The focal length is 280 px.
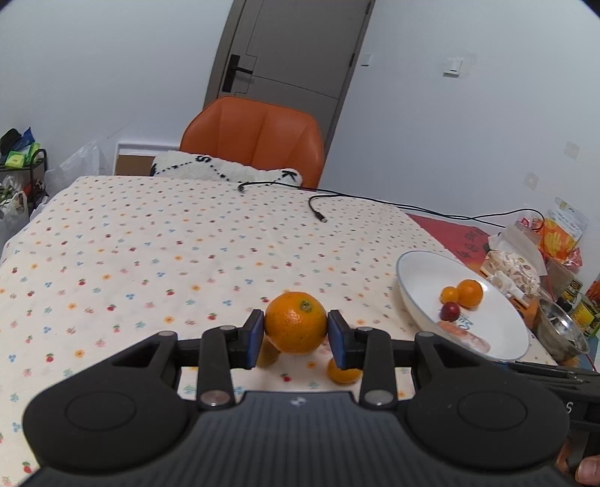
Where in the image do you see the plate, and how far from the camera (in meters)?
[420, 277], 0.348 meters

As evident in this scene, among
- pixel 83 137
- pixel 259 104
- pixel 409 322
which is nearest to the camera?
pixel 409 322

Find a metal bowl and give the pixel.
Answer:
[563, 330]

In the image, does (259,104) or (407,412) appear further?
(259,104)

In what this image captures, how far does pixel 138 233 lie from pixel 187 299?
0.125 metres

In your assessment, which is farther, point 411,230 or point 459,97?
point 459,97

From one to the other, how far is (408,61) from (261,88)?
0.870 m

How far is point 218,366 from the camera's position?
0.246ft

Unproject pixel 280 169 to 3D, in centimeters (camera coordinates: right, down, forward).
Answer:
(-6.0, -27.1, 91.1)

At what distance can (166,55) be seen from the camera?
1.150m

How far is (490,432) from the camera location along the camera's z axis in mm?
38

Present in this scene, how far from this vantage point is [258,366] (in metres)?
0.192

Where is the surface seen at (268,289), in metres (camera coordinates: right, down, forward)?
(-0.029, 0.039, 0.274)

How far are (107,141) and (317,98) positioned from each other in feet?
4.426

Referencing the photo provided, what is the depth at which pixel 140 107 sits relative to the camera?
1.263 meters

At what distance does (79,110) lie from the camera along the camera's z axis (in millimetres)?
1087

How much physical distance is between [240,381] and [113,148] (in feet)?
5.602

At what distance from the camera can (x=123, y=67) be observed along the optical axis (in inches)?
42.56

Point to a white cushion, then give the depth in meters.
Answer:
(221, 171), 0.801 meters

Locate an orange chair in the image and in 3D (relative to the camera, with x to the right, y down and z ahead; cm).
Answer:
(255, 139), at (-14.7, -38.3, 90.2)

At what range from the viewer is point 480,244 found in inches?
26.66
